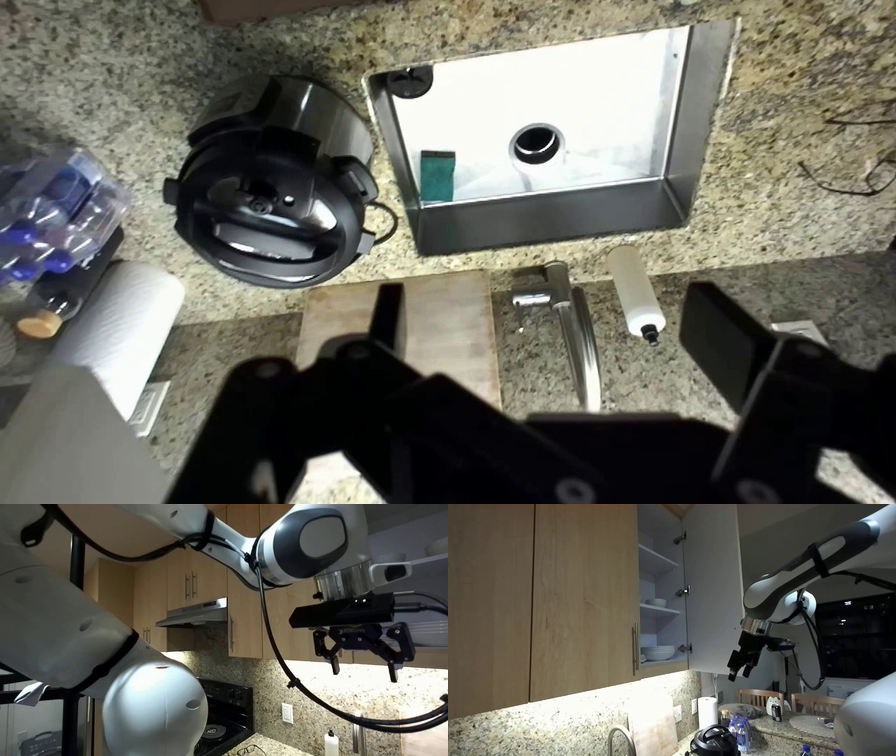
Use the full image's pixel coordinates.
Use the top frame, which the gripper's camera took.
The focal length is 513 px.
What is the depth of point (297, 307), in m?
1.097
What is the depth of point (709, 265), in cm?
102.8
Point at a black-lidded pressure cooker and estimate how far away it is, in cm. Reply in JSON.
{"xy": [272, 189], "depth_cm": 57.7}
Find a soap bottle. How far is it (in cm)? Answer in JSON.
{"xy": [634, 291], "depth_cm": 94.4}
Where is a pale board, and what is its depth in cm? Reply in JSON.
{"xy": [449, 307], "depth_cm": 97.5}
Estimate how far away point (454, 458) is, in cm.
8.1
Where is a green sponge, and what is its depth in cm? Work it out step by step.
Pixel: (438, 175)
Endpoints: (420, 177), (454, 178)
Size in pixels = sqrt((454 - 420)**2 + (178 - 177)**2) = 34 px
Actual size ~ 6.4 cm
Distance = focal length * actual size / size in pixels = 513 * 6.4 / 34 = 96.6 cm
